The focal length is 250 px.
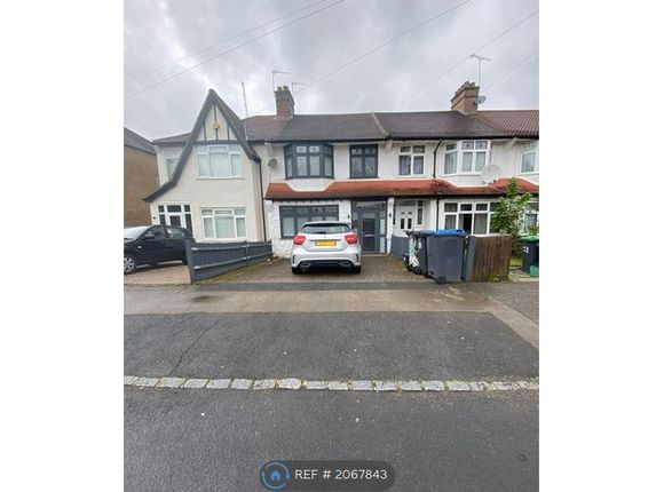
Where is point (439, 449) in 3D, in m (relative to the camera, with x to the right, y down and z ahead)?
(0.74, 1.36, 1.63)

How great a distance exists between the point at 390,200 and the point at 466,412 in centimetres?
953

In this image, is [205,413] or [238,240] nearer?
[205,413]

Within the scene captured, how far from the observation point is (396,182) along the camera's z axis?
11531 millimetres

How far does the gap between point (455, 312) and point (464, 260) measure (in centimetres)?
238

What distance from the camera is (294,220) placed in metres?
11.2

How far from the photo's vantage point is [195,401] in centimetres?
218

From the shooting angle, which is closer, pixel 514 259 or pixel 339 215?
pixel 514 259

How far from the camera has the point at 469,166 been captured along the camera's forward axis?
11.4 meters

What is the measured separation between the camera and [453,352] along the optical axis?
111 inches

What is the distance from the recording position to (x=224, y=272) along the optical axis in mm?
7169

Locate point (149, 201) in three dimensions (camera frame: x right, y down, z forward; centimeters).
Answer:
(-831, -206, 1154)

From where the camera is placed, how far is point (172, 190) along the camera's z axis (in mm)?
11544

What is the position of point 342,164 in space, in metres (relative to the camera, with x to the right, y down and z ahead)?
(0.71, -3.89, 11.65)

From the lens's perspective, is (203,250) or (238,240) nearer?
(203,250)

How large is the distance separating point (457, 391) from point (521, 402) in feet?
1.65

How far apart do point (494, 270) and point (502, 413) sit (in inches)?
188

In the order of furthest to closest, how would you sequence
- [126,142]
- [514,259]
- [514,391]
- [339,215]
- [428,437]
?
[126,142], [339,215], [514,259], [514,391], [428,437]

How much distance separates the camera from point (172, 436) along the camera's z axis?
1.83 m

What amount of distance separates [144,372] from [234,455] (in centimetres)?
161

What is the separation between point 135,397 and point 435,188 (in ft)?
38.1

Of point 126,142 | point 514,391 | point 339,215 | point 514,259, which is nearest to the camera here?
point 514,391

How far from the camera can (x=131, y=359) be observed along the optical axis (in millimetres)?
2862
